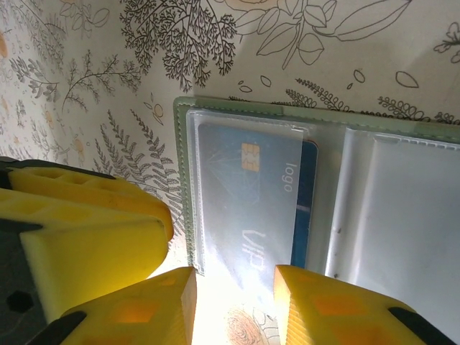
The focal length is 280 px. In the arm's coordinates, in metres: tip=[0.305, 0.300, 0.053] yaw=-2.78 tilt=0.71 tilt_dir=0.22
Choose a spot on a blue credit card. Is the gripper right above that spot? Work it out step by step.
Blue credit card: at (249, 169)
Spot straight below the gripper: (284, 238)
Error right in the image ≈ -0.017 m
Error up in the image ≈ 0.027 m
Image right, in the arm's axes = (cos(yaw), sin(yaw)) = (cos(-2.78), sin(-2.78)) = (-0.935, -0.354)
Image up, in the arm's axes = (-sin(yaw), cos(yaw)) = (0.354, -0.935)
Move = error right · image right + error up · image up = -0.017 · (-0.935, -0.354) + 0.027 · (0.354, -0.935) = (0.025, -0.019) m
New position = tip + move = (0.305, 0.300) + (0.025, -0.019) = (0.330, 0.281) m
Length of the move = √(0.025² + (-0.019)²) = 0.031 m
Lined up (within 0.02 m)? 0.031 ≥ 0.02, so no
